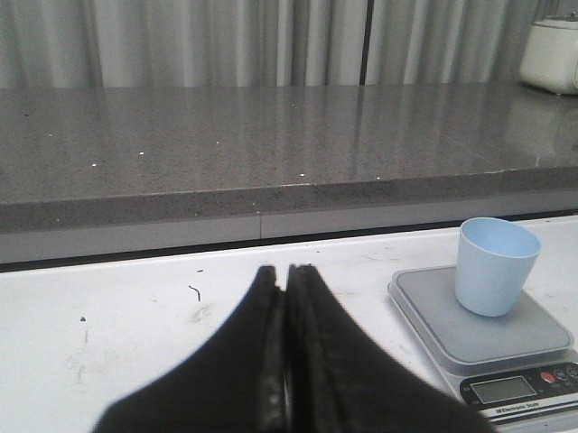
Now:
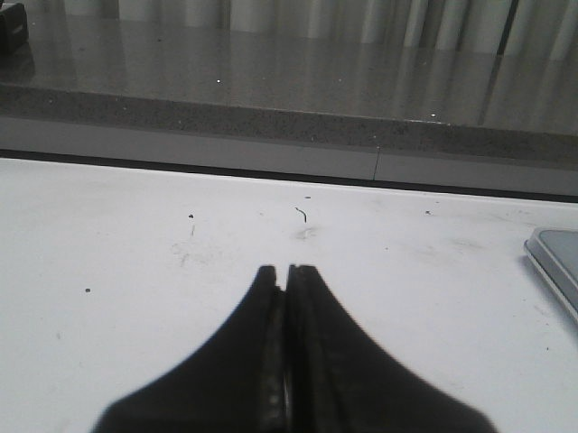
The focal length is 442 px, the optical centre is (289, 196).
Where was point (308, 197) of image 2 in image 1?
[200, 270]
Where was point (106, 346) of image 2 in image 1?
out of view
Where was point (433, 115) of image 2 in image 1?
[302, 176]
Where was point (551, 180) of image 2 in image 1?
[408, 215]
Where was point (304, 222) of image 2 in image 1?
[198, 301]
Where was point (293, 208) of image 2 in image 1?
[187, 287]
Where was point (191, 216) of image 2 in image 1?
[82, 319]
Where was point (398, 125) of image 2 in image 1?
[273, 191]
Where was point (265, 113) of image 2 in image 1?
[146, 198]
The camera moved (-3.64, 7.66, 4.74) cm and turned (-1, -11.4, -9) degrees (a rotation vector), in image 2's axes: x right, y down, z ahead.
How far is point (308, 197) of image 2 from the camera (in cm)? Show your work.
Match in image 1: (200, 270)
Lens distortion: small
With the camera's turn undone = (200, 270) rotated by (1, 11.4, 9) degrees = (279, 253)
Parallax in y = 253 − 197 = 56 px
Pixels from centre = 253 − 196 = 57 px
Depth = (focal length × move down − pixels from centre × move ahead) / parallax = (442 × 7.66 − 57 × 4.74) / 56 = (3385.72 − 270.18) / 56 = 3115.54 / 56 = 55.6 cm
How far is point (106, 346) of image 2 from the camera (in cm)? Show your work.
Match in image 1: out of view, so can't triangulate
Estimated depth ≈ 31.8 cm
